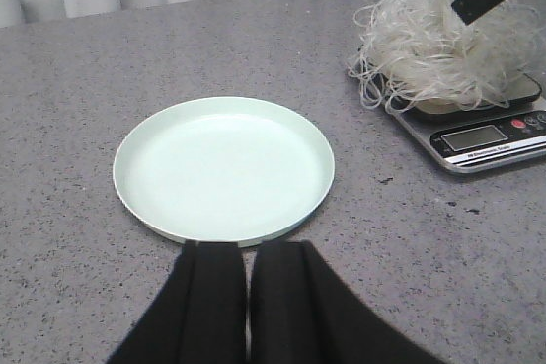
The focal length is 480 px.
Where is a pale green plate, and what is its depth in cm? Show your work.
Position in the image: (224, 168)
Opposite edges: (113, 172), (334, 172)
Span in pixels = 334 - 113 = 221 px
Physical span ≈ 18.0 cm
Distance from the camera = focal length × physical span / span in pixels = 480 × 18.0 / 221 = 39.1 cm
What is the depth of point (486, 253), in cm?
35.4
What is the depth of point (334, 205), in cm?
39.0
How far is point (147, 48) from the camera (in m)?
0.60
